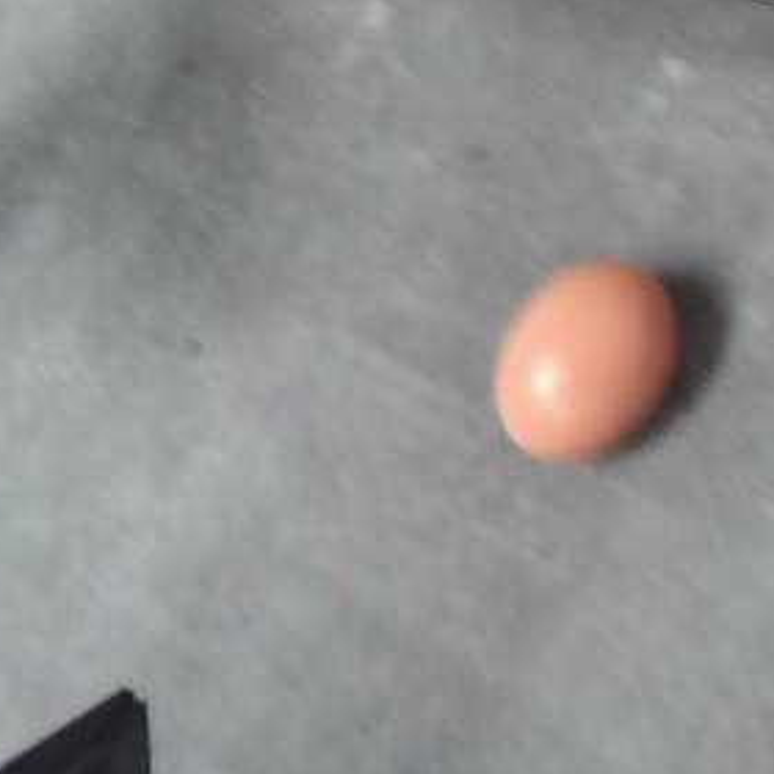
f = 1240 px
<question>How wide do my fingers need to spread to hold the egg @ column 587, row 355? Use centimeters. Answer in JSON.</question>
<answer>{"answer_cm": 4.8}</answer>
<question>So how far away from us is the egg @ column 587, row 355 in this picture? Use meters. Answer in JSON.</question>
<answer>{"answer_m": 0.329}</answer>
